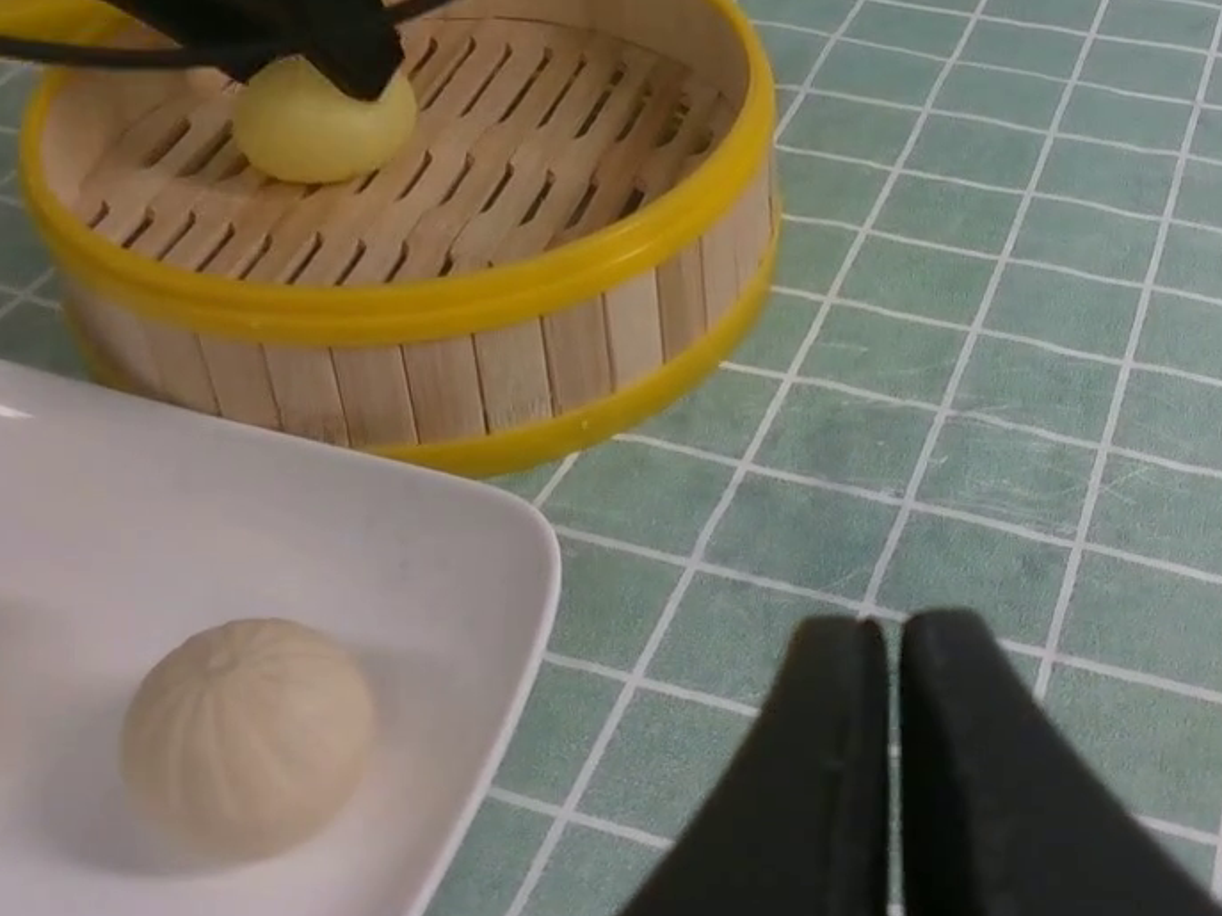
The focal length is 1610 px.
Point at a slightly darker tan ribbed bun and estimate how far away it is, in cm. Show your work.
Pixel: (246, 731)
Endpoints: (172, 652), (330, 825)
Size in pixels = √((330 - 172)² + (825 - 652)²) = 234 px
Physical size ≈ 5.2 cm
Distance = focal length · physical size / size in pixels = 1610 · 5.2 / 234 = 35.8 cm
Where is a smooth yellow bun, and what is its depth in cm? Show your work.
Pixel: (319, 127)
Endpoints: (234, 114), (411, 132)
Size in pixels = √((411 - 234)² + (132 - 114)²) = 178 px
Physical size ≈ 5.5 cm
Distance = focal length · physical size / size in pixels = 1610 · 5.5 / 178 = 49.7 cm
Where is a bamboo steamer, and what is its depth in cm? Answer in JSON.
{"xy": [399, 305], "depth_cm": 42.2}
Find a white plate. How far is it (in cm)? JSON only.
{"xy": [98, 484], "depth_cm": 44.7}
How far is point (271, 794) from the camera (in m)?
0.35
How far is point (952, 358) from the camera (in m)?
0.51
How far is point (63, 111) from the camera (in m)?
0.50
